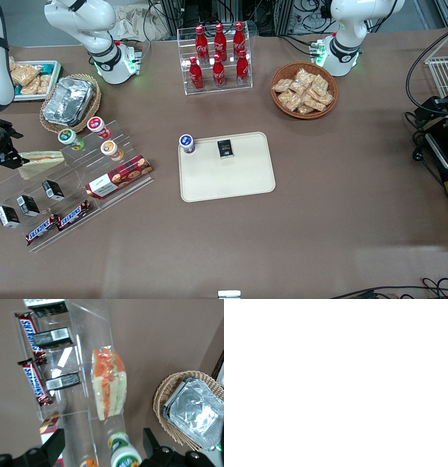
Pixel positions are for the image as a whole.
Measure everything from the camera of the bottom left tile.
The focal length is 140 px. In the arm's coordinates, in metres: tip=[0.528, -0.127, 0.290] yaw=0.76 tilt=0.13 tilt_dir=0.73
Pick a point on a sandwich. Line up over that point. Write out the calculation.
Sandwich: pixel (109, 383)
Going straight down, the gripper lands at: (102, 405)
Offset right in the image ≈ 0.010 m
Offset up in the image ≈ 0.046 m
Image right, in the arm's axes = (cos(yaw), sin(yaw)) = (cos(0.76), sin(0.76)) = (0.725, 0.689)
Image up, in the arm's axes = (-sin(yaw), cos(yaw)) = (-0.689, 0.725)
Move = offset right × image right + offset up × image up = 0.010 × (0.725, 0.689) + 0.046 × (-0.689, 0.725) = (-0.024, 0.040) m
New position = tip + move = (0.528, -0.127) + (-0.024, 0.040) = (0.504, -0.087) m
Distance to move = √((-0.024)² + 0.040²) = 0.047 m
Lined up before moving (within 0.02 m)? 0.047 ≥ 0.02, so no
